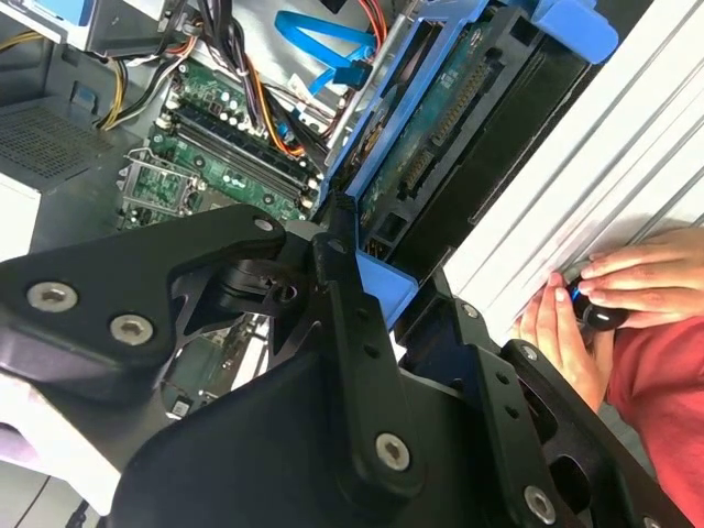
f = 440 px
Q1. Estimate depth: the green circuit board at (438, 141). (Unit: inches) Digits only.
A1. 4.5

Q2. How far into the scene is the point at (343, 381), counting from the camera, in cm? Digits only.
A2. 7.1

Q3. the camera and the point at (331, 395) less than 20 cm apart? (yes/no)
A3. yes

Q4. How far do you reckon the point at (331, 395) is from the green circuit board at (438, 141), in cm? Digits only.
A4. 7.2

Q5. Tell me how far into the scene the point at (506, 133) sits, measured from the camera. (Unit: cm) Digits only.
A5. 10.8

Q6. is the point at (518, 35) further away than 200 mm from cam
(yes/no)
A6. no

